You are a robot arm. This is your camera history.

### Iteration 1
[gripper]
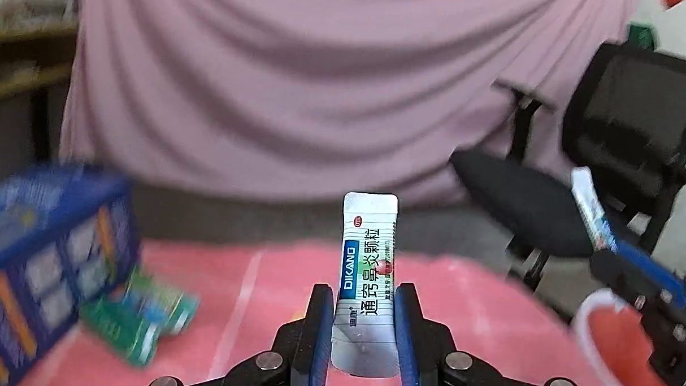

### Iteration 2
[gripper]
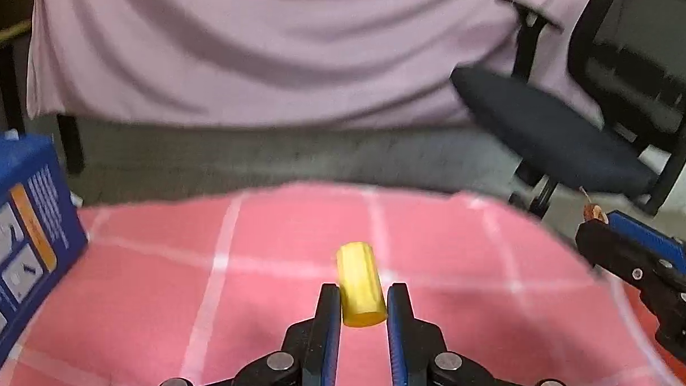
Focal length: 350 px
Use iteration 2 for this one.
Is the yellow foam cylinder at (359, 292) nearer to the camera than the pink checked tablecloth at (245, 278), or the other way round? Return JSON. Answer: {"value": "yellow foam cylinder"}
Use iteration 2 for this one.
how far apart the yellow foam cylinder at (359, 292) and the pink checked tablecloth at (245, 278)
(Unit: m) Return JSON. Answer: {"value_m": 0.105}
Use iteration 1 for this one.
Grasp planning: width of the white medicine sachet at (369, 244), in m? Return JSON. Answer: {"value_m": 0.020}
